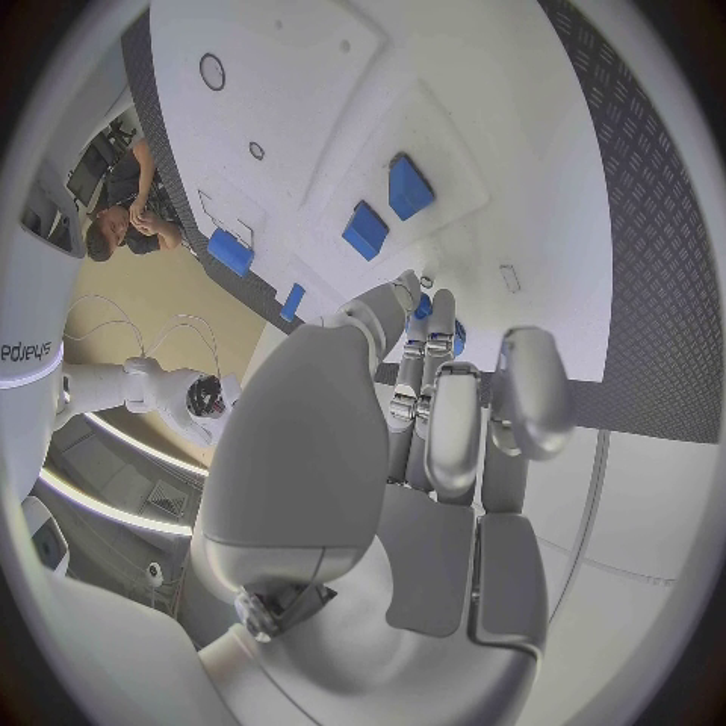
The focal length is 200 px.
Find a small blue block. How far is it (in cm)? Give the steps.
Location: (366, 233)
Opposite edges: (351, 217), (380, 246)
Size in the image = √((380 − 351)² + (246 − 217)²) = 41 px
Real size ≈ 2.1 cm
Depth = focal length × real size ÷ size in the image = 200 × 2.1 ÷ 41 = 10.2 cm
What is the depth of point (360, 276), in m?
0.179
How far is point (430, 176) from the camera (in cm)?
7.6
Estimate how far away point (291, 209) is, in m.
0.139
